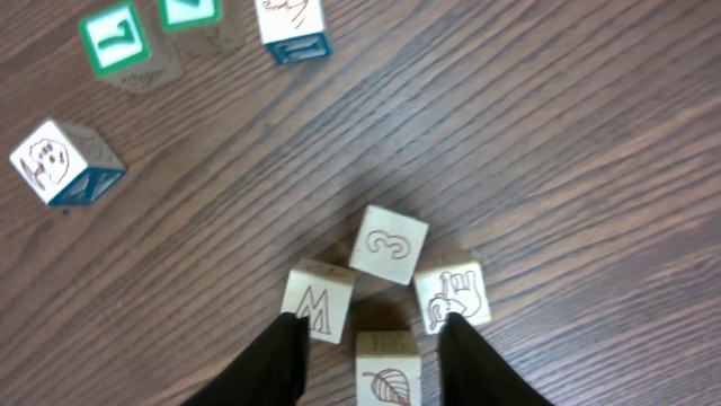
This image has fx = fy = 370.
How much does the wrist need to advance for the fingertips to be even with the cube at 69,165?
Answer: around 9.5cm
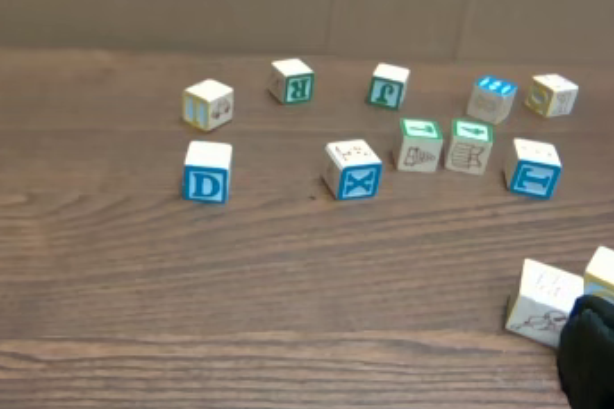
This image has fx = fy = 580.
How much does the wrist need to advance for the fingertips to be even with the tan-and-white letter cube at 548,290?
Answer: around 16.3cm
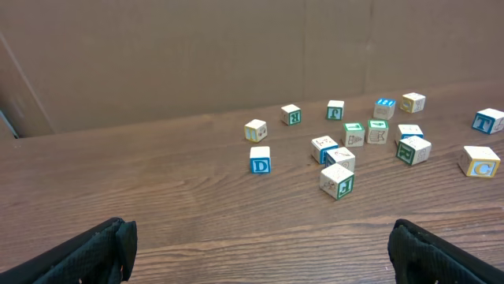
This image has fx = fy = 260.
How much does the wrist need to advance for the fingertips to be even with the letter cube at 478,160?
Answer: around 21.3cm
